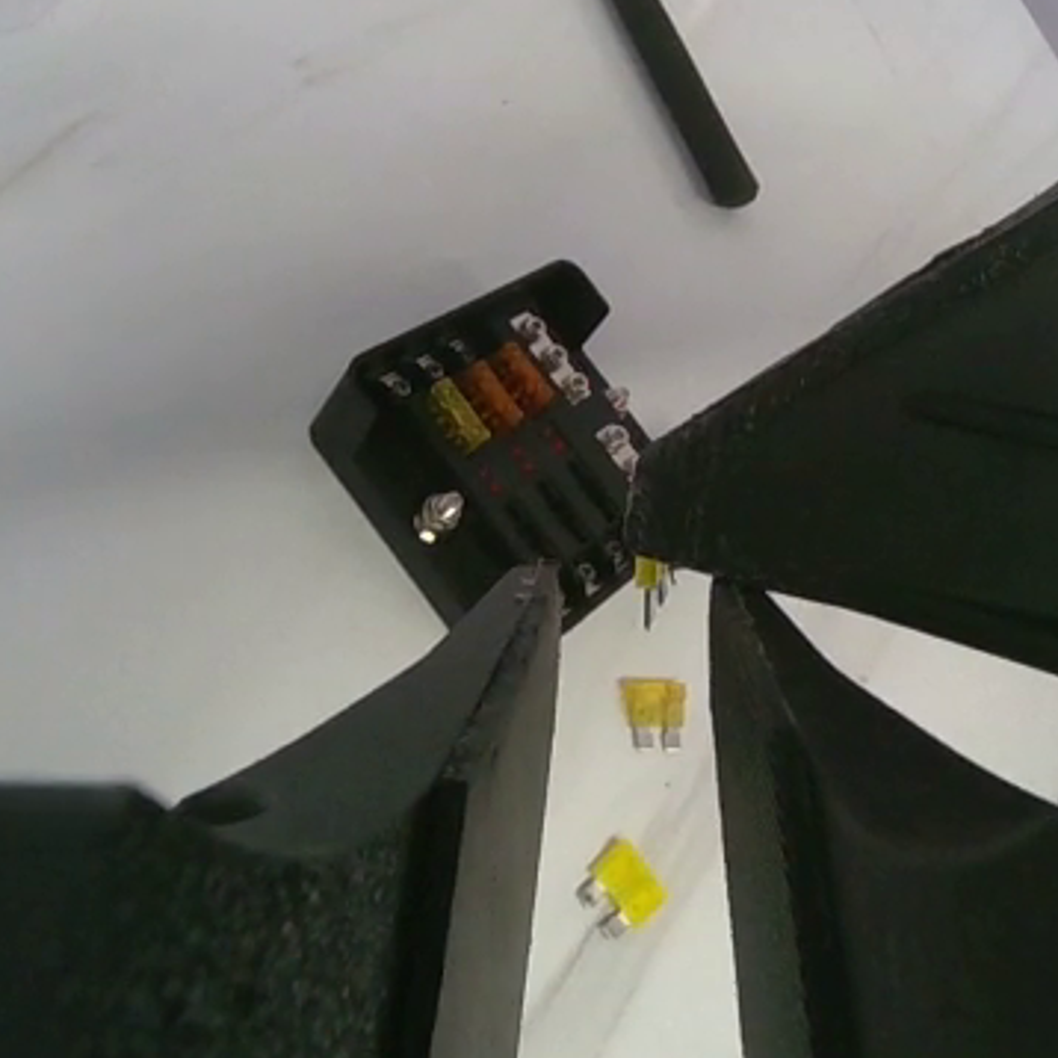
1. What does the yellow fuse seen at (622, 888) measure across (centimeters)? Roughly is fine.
2 cm
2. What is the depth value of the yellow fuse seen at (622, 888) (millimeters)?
290 mm
